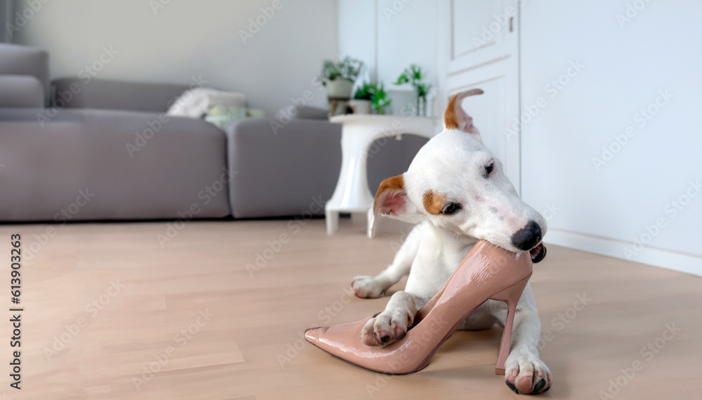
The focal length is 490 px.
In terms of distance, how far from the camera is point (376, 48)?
191 inches

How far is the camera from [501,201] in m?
0.74

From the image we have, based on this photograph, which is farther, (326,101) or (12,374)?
(326,101)

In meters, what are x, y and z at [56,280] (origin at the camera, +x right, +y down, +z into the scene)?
(-0.86, 0.24, 1.44)

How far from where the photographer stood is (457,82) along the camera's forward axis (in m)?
2.90

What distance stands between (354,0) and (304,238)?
403cm

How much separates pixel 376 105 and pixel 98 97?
323 cm

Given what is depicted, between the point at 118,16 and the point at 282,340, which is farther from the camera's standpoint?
the point at 118,16

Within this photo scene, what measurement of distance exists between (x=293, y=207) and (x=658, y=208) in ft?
6.88

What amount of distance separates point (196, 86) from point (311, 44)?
156 centimetres

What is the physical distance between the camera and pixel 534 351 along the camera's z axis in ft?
2.42

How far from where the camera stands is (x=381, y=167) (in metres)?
3.37

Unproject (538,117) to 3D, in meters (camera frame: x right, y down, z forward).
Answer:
(0.86, -0.38, 2.27)

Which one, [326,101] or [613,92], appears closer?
[613,92]

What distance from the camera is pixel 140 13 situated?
566 cm

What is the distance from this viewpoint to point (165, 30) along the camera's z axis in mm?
5738

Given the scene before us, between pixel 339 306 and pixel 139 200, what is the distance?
2215 mm

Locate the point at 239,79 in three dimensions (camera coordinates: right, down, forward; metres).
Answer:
(-1.38, -1.48, 6.05)

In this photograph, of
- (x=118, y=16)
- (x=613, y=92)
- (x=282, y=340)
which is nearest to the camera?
(x=282, y=340)

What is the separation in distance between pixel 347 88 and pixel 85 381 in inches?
169

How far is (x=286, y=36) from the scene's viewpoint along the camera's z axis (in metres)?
6.23

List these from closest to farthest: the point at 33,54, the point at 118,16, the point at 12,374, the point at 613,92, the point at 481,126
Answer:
the point at 12,374, the point at 613,92, the point at 481,126, the point at 33,54, the point at 118,16

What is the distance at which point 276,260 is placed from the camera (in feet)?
5.92
